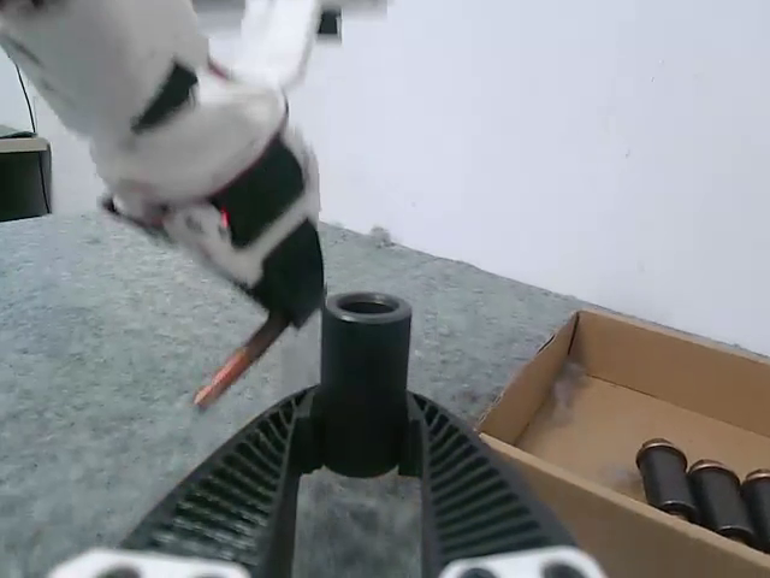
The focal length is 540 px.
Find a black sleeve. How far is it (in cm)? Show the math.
Position in the image: (363, 363)
Edges: (359, 476), (367, 292)
Size in pixels = sqrt((367 - 359)^2 + (476 - 292)^2) = 184 px
Physical size ≈ 3.9 cm
Depth = focal length * physical size / size in pixels = 540 * 3.9 / 184 = 11.4 cm
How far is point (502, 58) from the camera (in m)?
0.45
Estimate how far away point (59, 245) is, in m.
0.47
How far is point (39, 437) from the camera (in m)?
0.25
